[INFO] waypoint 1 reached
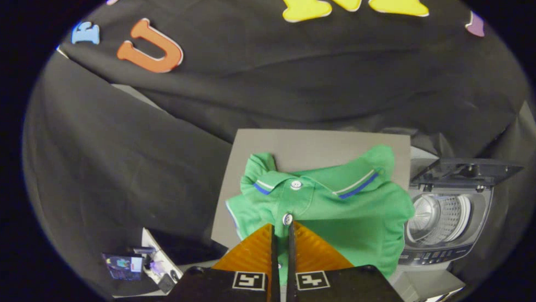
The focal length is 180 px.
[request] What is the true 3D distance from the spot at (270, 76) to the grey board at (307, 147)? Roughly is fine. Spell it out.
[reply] Forty-two centimetres.
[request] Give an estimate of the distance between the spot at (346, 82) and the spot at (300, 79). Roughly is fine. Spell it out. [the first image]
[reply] Eighteen centimetres.
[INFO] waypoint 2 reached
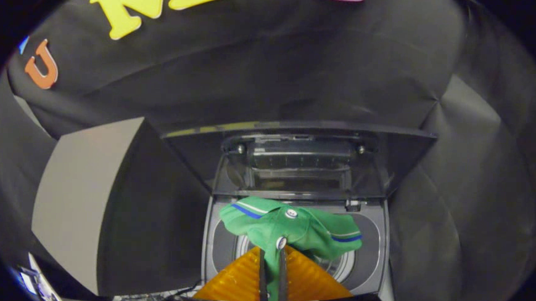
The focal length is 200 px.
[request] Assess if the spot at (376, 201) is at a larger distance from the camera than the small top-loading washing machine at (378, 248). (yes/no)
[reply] Yes.
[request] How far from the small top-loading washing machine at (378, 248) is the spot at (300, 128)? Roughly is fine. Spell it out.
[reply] Twenty-eight centimetres.
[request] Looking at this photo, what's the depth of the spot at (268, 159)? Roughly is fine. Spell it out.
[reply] Twenty-five centimetres.
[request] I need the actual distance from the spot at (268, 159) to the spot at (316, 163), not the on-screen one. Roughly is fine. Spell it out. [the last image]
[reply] Six centimetres.
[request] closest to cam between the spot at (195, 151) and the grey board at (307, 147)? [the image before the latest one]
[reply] The grey board at (307, 147).
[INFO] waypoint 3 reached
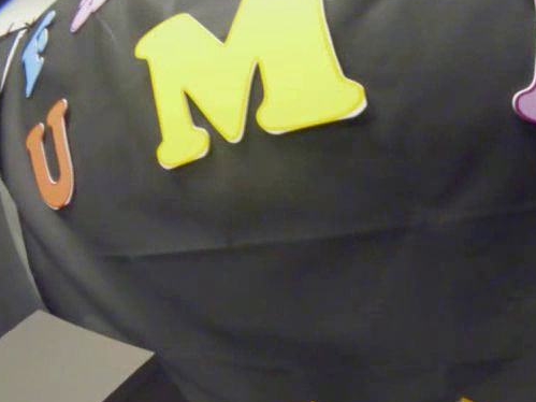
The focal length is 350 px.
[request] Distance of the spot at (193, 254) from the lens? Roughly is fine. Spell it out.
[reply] Sixty-five centimetres.
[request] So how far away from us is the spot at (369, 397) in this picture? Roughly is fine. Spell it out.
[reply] Sixty-two centimetres.
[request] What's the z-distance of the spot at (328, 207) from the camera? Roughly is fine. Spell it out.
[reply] Forty-nine centimetres.
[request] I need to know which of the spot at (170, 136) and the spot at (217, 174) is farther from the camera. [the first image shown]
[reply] The spot at (217, 174).
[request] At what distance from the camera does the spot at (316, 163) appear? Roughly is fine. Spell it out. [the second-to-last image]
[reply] Twenty-five centimetres.
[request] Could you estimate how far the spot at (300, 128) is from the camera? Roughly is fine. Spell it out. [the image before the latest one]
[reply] Twenty-two centimetres.
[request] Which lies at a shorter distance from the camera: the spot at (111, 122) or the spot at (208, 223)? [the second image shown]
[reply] The spot at (208, 223).
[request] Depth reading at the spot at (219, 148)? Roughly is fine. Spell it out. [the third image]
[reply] Fifty-four centimetres.
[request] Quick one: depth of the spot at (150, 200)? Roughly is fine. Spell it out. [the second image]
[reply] Twenty-nine centimetres.
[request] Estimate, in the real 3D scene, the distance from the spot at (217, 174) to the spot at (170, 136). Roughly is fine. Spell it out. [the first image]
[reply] Forty-six centimetres.
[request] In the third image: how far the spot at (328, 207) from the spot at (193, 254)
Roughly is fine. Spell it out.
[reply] Thirty centimetres.
